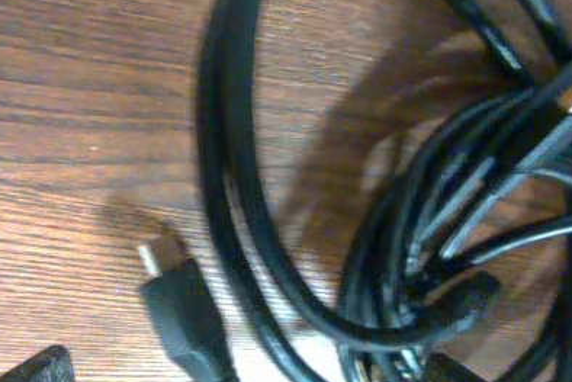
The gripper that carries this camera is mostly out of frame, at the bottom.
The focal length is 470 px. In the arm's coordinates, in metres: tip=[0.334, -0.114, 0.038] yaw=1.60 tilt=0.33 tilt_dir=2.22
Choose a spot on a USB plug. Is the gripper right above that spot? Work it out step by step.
USB plug: at (172, 283)
Where the gripper would land: (213, 287)
Offset right in the picture ~ -0.012 m
Offset up in the picture ~ 0.003 m
Picture right, in the arm's axes = (cos(yaw), sin(yaw)) = (cos(1.60), sin(1.60)) = (-0.029, 1.000)
Picture up, in the arm's axes = (-sin(yaw), cos(yaw)) = (-1.000, -0.029)
Move = offset right * picture right + offset up * picture up = -0.012 * (-0.029, 1.000) + 0.003 * (-1.000, -0.029) = (-0.003, -0.012) m
New position = tip + move = (0.334, -0.114) + (-0.003, -0.012) = (0.331, -0.126) m
Distance to move = sqrt((-0.003)**2 + (-0.012)**2) = 0.012 m
Lined up (within 0.02 m)? 0.012 < 0.02, so yes
